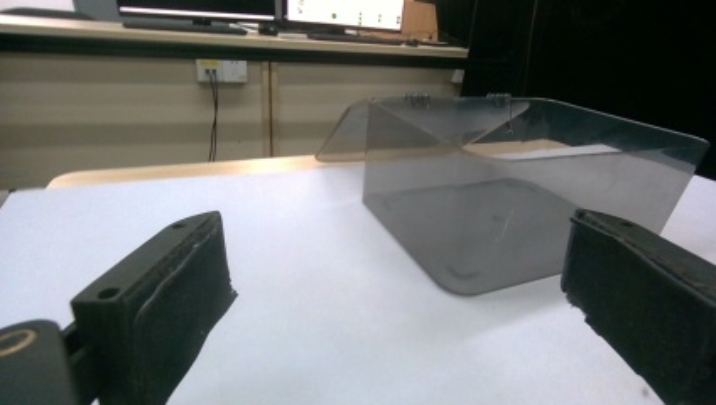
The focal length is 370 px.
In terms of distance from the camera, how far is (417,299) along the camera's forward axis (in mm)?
232

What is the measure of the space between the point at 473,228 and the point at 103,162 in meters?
1.435

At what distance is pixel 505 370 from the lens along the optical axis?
189 millimetres

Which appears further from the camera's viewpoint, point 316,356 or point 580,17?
point 580,17

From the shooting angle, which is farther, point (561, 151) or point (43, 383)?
point (561, 151)

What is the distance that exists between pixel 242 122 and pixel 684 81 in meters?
1.460

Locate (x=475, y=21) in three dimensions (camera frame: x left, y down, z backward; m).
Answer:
(-0.427, -0.655, -1.313)

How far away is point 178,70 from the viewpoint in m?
1.240

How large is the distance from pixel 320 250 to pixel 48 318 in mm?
160

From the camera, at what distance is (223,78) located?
1300 mm

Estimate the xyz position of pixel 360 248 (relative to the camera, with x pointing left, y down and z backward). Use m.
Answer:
(-0.003, 0.035, -0.277)

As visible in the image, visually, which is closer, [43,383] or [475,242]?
[43,383]

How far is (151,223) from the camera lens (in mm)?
285

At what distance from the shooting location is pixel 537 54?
4.447 feet

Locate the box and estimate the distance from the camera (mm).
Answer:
(515, 194), 208 mm

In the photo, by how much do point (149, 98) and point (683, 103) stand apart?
1.693 meters

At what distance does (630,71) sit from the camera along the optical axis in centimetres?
119.3

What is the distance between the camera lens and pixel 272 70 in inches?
54.91
